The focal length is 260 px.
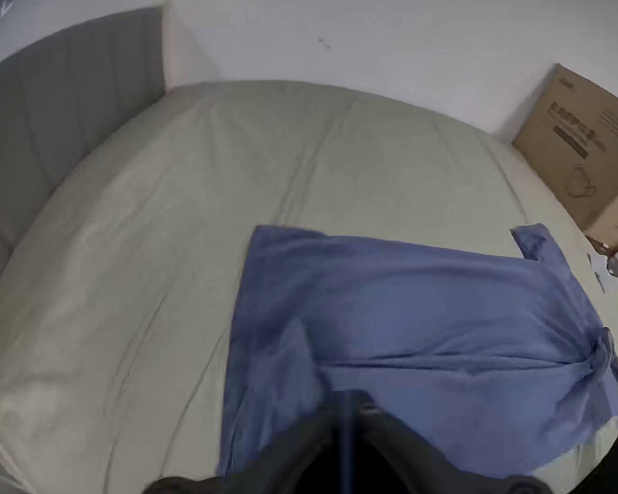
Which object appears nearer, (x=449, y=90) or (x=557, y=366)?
(x=557, y=366)

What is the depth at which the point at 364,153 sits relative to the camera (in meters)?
0.49

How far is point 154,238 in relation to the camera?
304 mm

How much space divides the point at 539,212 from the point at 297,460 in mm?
766

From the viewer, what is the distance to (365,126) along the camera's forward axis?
59.7 cm

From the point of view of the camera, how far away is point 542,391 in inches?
7.33

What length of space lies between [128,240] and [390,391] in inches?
14.48

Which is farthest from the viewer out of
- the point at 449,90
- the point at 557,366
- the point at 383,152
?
the point at 449,90

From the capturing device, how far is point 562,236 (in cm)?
44.6

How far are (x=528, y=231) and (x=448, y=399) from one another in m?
0.43

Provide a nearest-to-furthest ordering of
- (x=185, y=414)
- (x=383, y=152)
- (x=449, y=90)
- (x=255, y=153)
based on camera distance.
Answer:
(x=185, y=414)
(x=255, y=153)
(x=383, y=152)
(x=449, y=90)

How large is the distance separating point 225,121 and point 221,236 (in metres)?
0.38

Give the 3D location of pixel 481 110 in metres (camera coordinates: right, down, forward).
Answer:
(0.703, -0.629, 0.841)

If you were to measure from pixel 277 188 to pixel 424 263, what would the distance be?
9.32 inches

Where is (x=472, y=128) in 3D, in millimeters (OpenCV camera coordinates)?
(648, -524, 853)

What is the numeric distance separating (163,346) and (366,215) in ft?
1.00

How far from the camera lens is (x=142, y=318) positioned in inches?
9.12

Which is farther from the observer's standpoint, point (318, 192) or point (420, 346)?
point (318, 192)

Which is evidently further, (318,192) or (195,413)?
(318,192)

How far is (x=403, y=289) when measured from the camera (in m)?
0.26

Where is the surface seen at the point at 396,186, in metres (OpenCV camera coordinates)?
(0.151, -0.111, 0.427)

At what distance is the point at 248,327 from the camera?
0.771ft

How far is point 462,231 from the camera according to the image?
1.221ft
